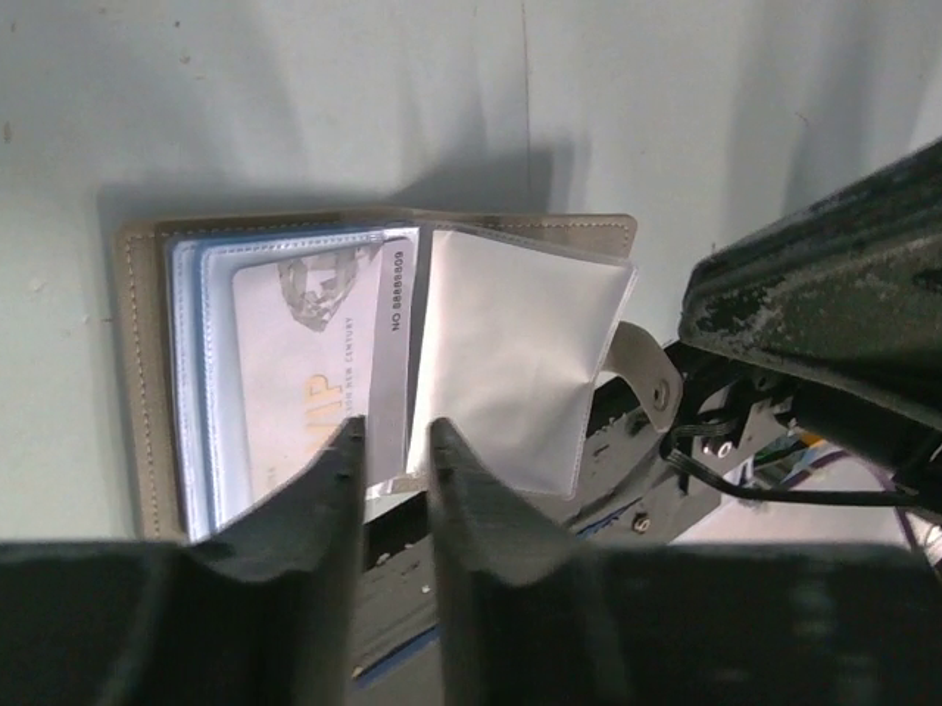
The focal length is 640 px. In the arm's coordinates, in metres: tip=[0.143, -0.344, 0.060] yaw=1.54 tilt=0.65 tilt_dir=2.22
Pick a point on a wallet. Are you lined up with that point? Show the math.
Wallet: pixel (595, 236)
Spot straight below the gripper: (323, 363)
Gap right in the picture ≈ 0.108 m
Gap up in the picture ≈ 0.019 m
Picture right, in the arm's axes = (cos(yaw), sin(yaw)) = (cos(1.54), sin(1.54)) = (0.031, 1.000)
Picture up, in the arm's axes = (-sin(yaw), cos(yaw)) = (-1.000, 0.031)
Move = gap right * picture right + gap up * picture up = 0.108 * (0.031, 1.000) + 0.019 * (-1.000, 0.031) = (-0.016, 0.109) m
Goal = tip + move = (0.143, -0.344) + (-0.016, 0.109) = (0.127, -0.235) m
Length of the move = sqrt((-0.016)^2 + 0.109^2) = 0.110 m
Lined up (within 0.02 m)? 0.110 >= 0.02, so no
